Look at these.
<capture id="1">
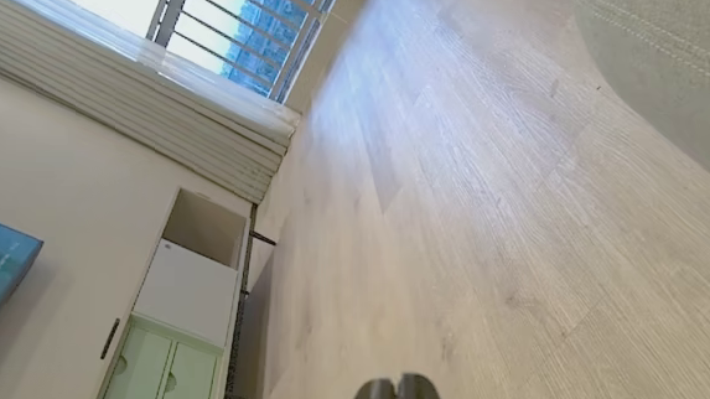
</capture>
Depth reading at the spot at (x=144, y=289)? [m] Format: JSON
{"result_m": 2.04}
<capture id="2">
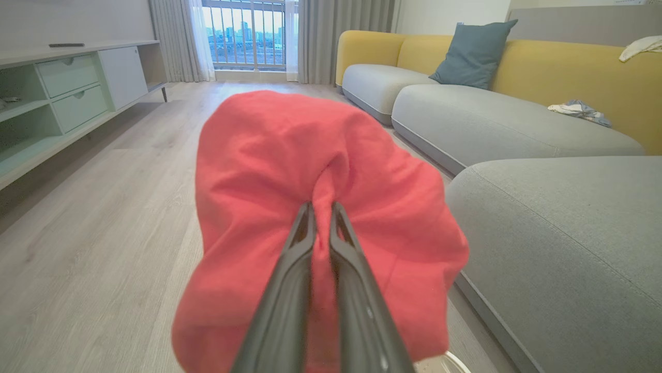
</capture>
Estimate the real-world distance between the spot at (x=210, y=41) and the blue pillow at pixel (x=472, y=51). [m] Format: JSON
{"result_m": 3.10}
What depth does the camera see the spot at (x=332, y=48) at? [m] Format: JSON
{"result_m": 3.46}
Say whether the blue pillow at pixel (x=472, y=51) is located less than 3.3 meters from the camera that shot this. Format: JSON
{"result": true}
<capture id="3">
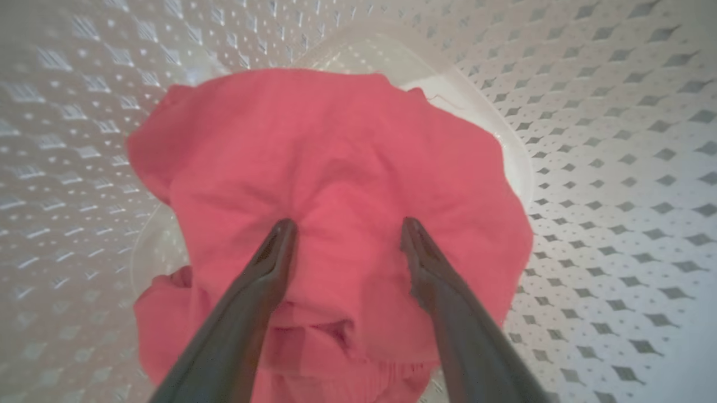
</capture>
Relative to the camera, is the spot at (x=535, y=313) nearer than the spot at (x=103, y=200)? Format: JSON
{"result": false}
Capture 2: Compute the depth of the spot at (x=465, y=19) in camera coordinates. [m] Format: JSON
{"result_m": 2.25}
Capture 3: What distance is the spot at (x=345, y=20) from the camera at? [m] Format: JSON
{"result_m": 0.13}
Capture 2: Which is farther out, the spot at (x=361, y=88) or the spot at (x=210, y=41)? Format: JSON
{"result": "spot at (x=210, y=41)"}
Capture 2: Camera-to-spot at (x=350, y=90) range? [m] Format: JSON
{"result_m": 2.63}
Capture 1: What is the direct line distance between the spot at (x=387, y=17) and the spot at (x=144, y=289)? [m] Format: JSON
{"result_m": 1.58}
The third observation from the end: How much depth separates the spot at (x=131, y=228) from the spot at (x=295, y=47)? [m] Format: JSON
{"result_m": 0.94}
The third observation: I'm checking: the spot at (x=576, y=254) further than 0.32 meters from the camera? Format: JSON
{"result": false}
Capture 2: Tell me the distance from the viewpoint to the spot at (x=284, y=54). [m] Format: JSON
{"result_m": 3.55}
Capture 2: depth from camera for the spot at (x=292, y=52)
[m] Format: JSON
{"result_m": 3.49}
